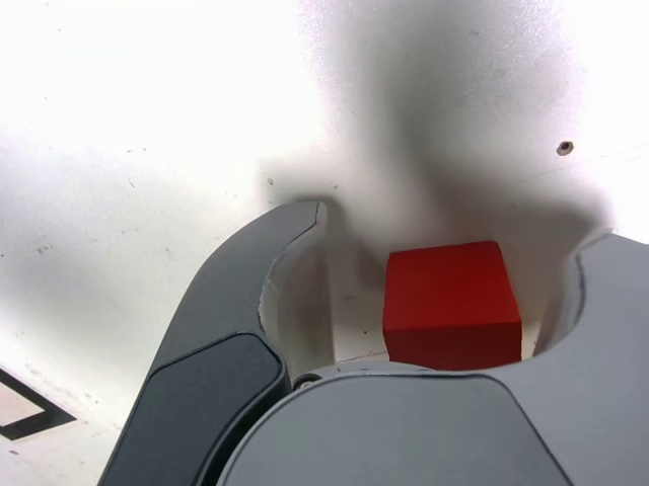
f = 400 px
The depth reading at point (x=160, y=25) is 4.7 in.
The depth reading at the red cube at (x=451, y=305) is 4.7 in.
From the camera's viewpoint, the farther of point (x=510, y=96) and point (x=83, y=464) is point (x=83, y=464).
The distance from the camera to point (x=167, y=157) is 5.8 in.
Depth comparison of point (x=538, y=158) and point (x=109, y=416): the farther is point (x=109, y=416).
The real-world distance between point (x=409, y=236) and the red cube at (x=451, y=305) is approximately 1.5 in.
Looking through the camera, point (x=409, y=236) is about 5.9 in away.
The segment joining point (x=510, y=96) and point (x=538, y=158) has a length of 0.9 in.
